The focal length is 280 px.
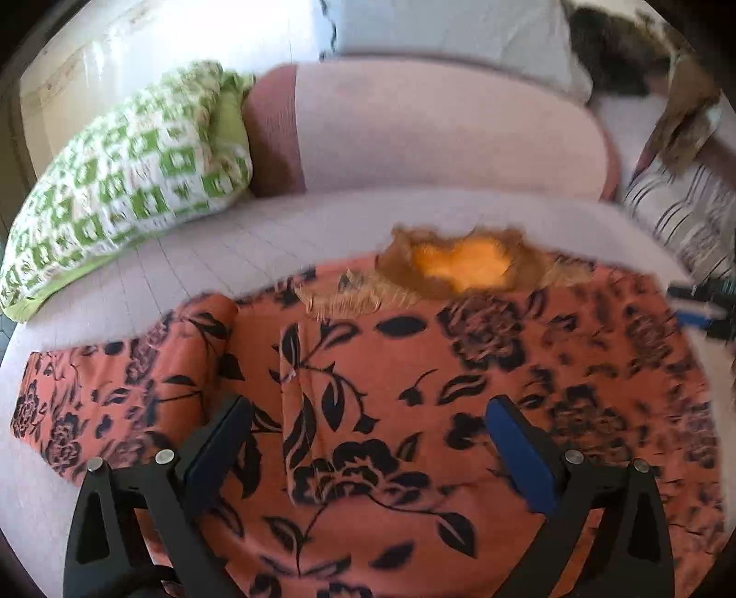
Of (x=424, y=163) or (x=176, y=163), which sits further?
(x=424, y=163)

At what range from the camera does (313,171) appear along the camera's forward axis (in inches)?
12.95

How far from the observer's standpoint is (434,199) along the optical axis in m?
0.263

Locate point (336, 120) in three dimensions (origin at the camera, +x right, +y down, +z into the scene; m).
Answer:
(-0.038, -0.249, 0.298)

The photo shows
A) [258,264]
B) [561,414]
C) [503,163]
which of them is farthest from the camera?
[503,163]

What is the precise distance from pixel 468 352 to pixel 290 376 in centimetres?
9.1

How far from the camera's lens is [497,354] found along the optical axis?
0.137 meters

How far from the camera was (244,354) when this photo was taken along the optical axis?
14.0cm

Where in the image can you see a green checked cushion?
[123, 183]

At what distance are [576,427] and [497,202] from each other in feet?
0.812

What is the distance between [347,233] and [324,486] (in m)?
0.176

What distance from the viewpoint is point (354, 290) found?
17.0cm

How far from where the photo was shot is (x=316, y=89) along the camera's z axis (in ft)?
0.878

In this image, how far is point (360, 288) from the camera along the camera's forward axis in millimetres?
171

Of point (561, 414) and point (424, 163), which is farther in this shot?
point (424, 163)

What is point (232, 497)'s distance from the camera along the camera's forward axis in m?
0.090

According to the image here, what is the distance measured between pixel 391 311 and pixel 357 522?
0.360 feet

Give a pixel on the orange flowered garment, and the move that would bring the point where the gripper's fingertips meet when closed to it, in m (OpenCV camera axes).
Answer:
(414, 391), offset (0.022, 0.001, -0.004)

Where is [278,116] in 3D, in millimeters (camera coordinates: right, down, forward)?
(-111, -252, 281)
